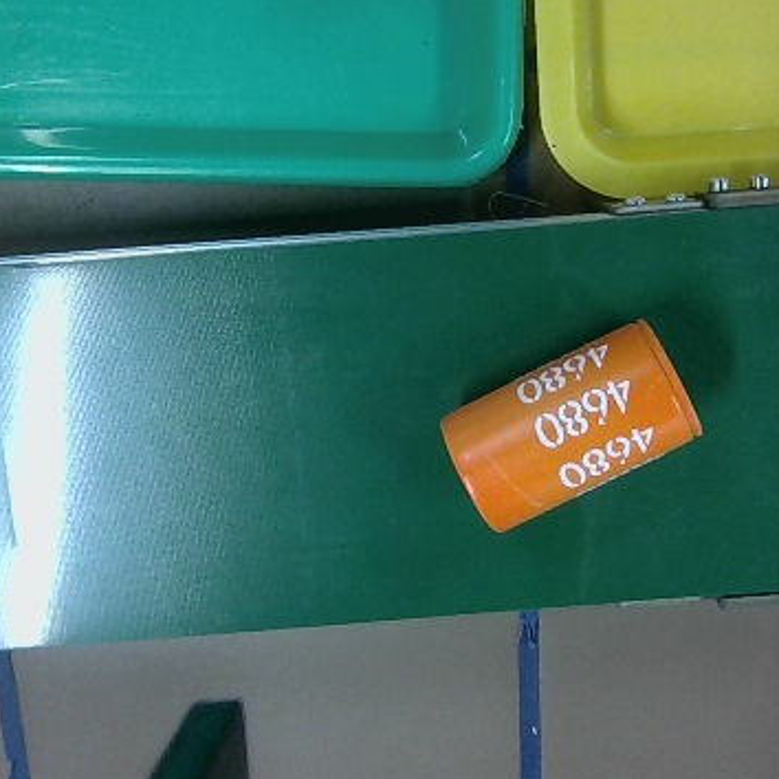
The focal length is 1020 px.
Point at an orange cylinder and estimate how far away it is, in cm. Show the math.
Location: (582, 421)
Endpoints: (462, 480), (675, 374)
Size in pixels = √((675 − 462)² + (480 − 374)²) = 238 px
Real size ≈ 8.2 cm
Distance from the camera = focal length × real size ÷ size in pixels = 1020 × 8.2 ÷ 238 = 35.1 cm
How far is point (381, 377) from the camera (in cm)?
37.8
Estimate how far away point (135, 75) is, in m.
0.416
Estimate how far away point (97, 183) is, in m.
0.428
